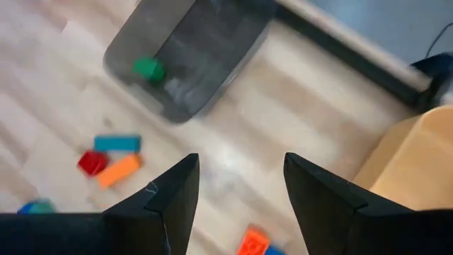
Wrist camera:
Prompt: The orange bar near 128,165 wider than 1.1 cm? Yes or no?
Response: Yes

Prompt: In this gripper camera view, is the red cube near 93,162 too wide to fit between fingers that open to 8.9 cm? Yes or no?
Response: No

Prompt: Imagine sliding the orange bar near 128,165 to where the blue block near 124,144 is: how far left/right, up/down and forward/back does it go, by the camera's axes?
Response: Left by 0.6 cm, up by 3.2 cm and forward by 0.2 cm

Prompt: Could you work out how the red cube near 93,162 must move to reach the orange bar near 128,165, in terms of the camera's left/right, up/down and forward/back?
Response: Right by 5.5 cm, down by 0.4 cm and back by 0.3 cm

